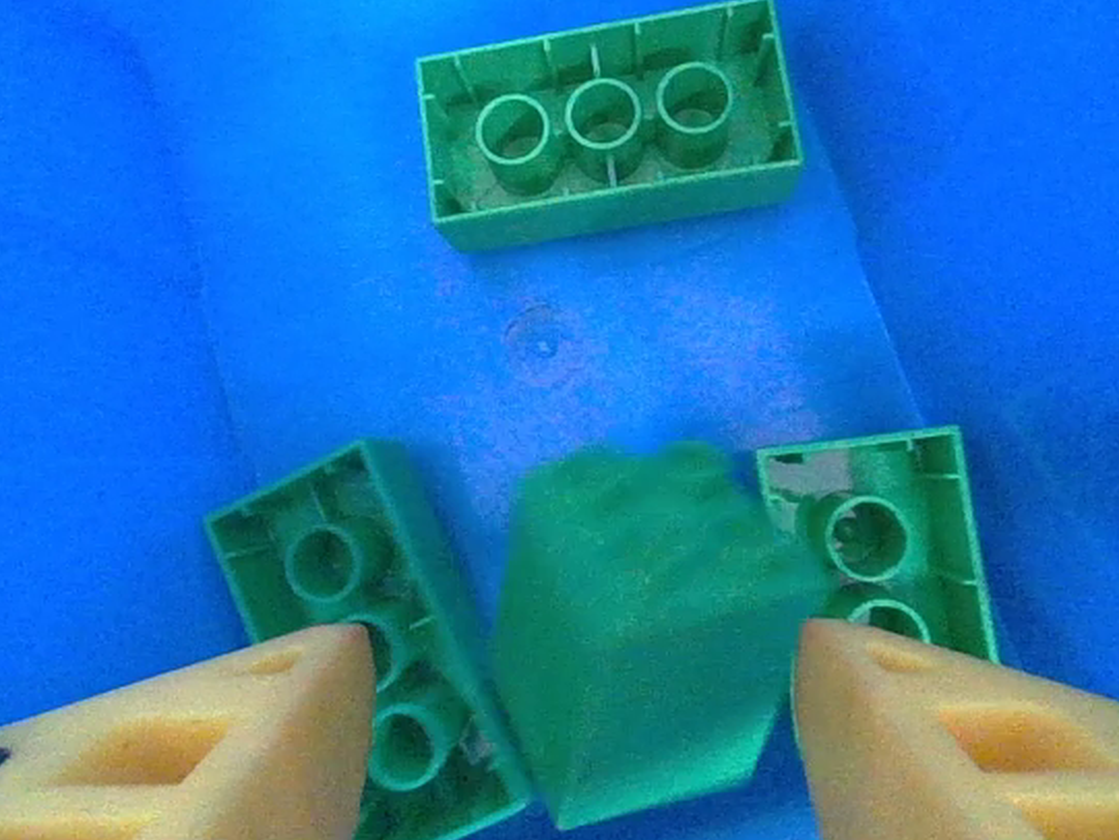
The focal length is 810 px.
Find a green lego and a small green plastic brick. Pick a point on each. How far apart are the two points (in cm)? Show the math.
Green lego: at (878, 505), depth ≈ 12.8 cm
Small green plastic brick: at (652, 118), depth ≈ 14.3 cm
Offset in the image plane ≈ 7.4 cm
Depth offset = 14.3 - 12.8 = 1.5 cm
Distance = √(offset in the image plane² + depth offset²) = √(7.4² + 1.5²) = 7.6 cm
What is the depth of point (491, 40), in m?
0.167
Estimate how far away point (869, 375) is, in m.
0.150
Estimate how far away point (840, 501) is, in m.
0.128
